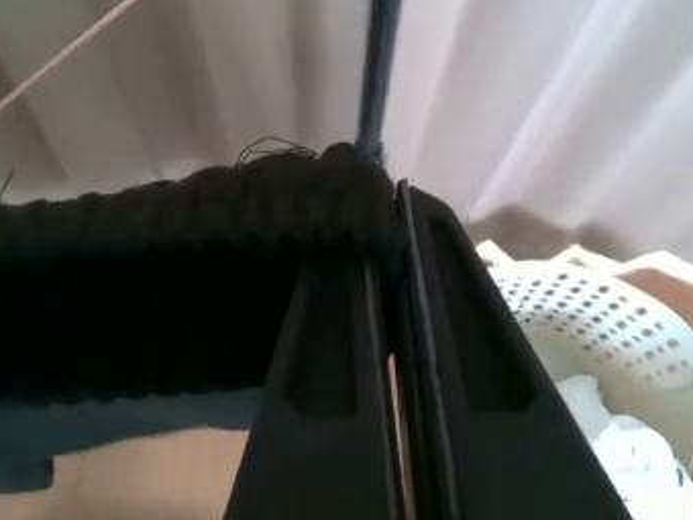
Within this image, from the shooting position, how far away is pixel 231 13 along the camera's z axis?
75.3 cm

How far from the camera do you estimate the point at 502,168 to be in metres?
1.014

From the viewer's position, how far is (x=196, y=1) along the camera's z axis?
2.316 feet

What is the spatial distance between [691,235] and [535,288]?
383mm

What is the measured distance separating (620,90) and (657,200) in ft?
1.173

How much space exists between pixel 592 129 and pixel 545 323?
45.2cm

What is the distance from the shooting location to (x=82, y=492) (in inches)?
48.05

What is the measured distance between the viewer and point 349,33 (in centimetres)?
75.0

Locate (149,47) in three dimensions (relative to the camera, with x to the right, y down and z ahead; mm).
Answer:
(-254, -276, 846)

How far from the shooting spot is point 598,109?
90.7 centimetres

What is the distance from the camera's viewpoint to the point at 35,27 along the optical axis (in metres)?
0.715

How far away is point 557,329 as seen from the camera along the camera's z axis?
50.14 inches

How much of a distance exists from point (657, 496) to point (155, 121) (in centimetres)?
88.2

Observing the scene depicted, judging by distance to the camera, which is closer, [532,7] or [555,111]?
[532,7]

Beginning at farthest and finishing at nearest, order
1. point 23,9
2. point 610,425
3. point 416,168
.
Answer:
point 416,168 > point 610,425 > point 23,9

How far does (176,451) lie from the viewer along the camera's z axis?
1.258 meters

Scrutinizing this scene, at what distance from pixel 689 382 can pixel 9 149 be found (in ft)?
3.748

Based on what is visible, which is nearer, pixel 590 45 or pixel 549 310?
pixel 590 45

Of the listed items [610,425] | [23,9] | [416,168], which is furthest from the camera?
[416,168]

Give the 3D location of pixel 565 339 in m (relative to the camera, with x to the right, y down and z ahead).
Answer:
(0.427, 0.153, 1.294)

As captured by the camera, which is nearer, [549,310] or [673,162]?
[673,162]

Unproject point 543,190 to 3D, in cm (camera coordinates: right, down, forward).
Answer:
(34.2, -12.0, 114.4)

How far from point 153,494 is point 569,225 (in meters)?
0.918
